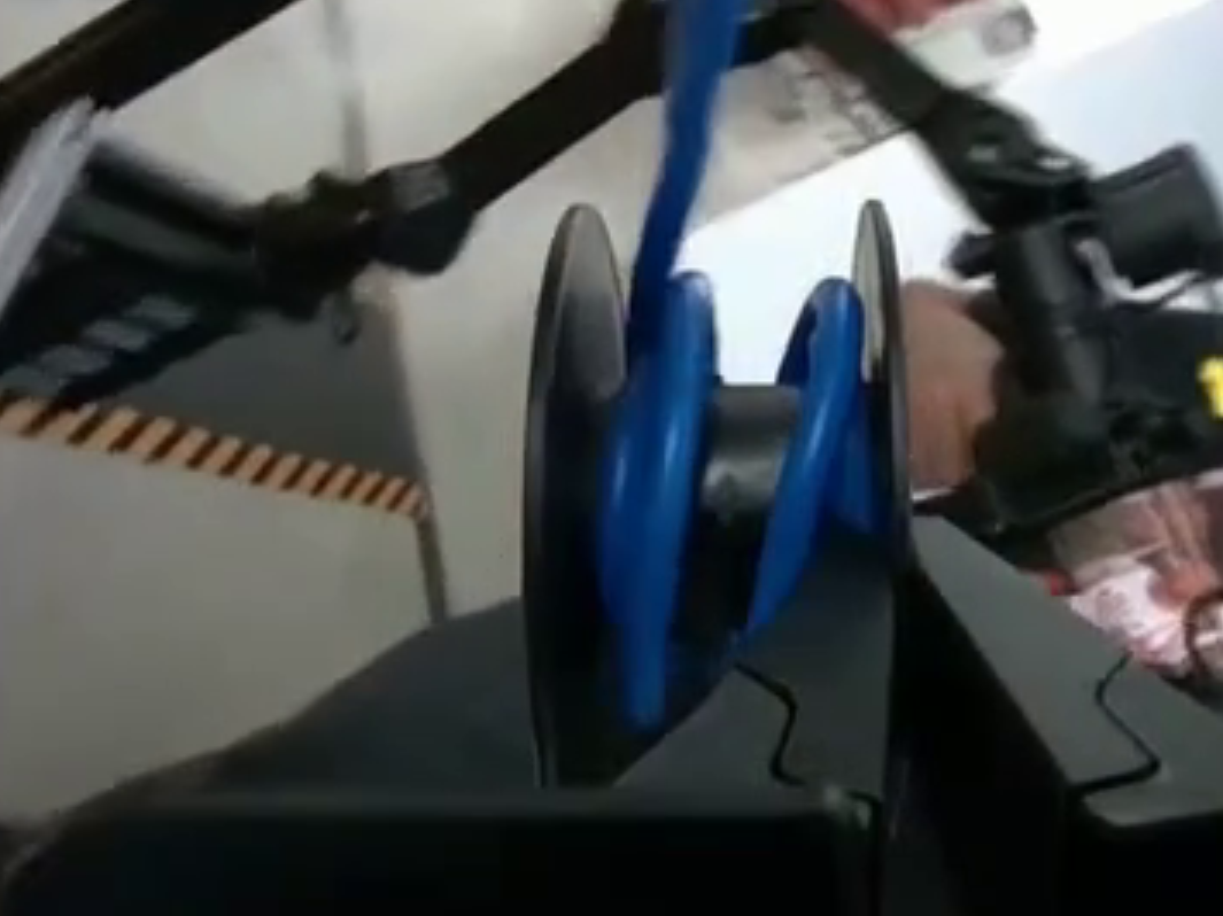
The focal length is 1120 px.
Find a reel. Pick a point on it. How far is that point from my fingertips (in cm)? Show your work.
Where the fingertips would meet: at (885, 565), depth ~ 11.0 cm
Reel: at (694, 476), depth ~ 11.0 cm
Forward = object depth - fingertip depth = 11.0 - 11.0 = 0.0 cm
Right of the fingertips ~ -1.9 cm
Down from the fingertips ~ -0.9 cm
Total distance = sqrt(forward**2 + right**2 + down**2) = sqrt(0.0**2 + (-1.9)**2 + (-0.9)**2) = 2.1 cm
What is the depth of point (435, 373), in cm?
255.7
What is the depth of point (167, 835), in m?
0.035
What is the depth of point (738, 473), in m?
0.110
